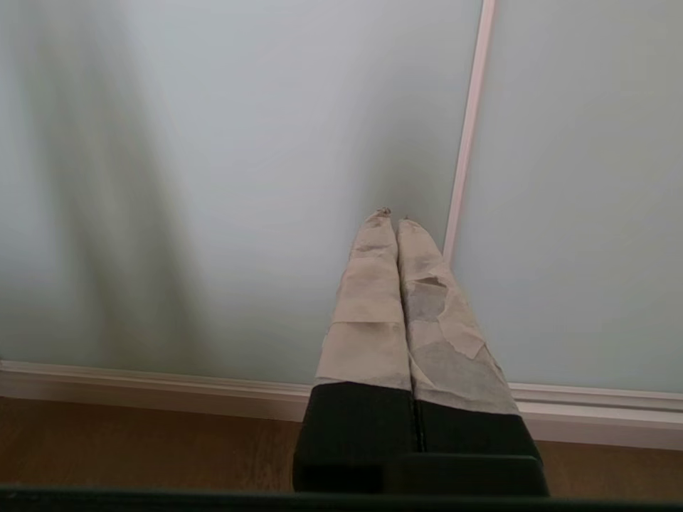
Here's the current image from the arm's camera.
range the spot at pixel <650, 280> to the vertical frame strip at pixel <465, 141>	33 centimetres
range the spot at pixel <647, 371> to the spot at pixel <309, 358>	53 centimetres
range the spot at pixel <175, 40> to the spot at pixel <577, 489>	85 centimetres
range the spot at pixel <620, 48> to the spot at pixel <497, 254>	28 centimetres
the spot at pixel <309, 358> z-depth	77 centimetres
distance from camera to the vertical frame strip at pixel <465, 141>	55 centimetres
